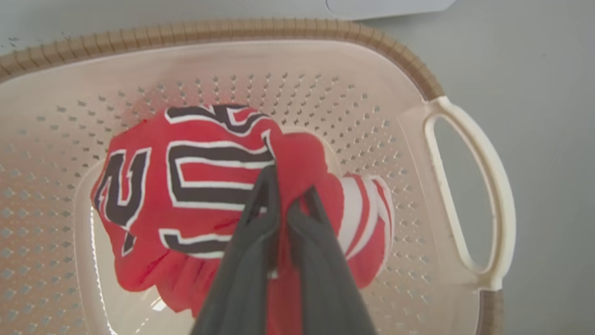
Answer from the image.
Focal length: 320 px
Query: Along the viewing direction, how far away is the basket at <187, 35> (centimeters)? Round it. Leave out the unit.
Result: 19
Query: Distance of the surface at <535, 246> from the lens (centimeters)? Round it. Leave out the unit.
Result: 38
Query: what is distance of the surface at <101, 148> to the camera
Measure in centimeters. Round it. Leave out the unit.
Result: 26
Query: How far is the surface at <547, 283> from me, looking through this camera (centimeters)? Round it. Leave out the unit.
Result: 38
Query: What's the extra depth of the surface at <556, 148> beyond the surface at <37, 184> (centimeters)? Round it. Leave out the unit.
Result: 19
